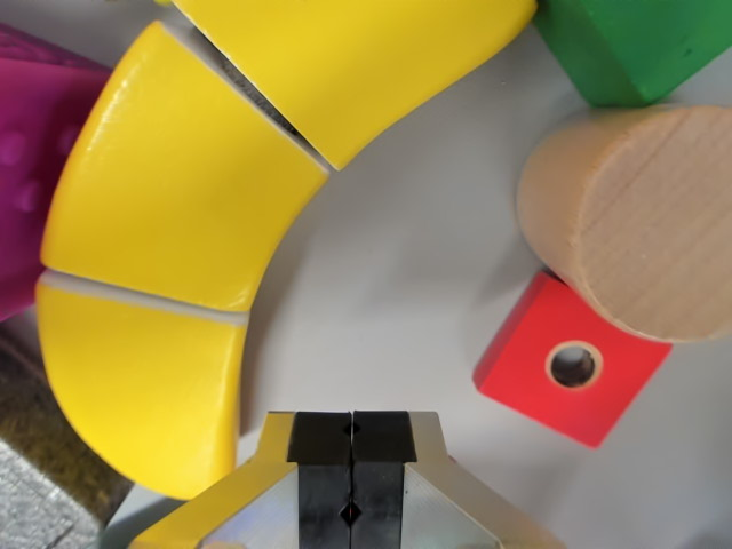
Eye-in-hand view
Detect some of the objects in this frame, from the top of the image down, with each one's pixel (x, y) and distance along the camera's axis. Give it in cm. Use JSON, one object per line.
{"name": "green block", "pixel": [615, 53], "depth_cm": 10.3}
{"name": "magenta plastic block", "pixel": [47, 94], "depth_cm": 10.3}
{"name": "yellow segmented toy", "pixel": [174, 199], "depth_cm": 11.0}
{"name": "wooden cylinder", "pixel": [631, 209], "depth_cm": 9.9}
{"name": "red wooden block", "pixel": [583, 402], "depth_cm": 14.8}

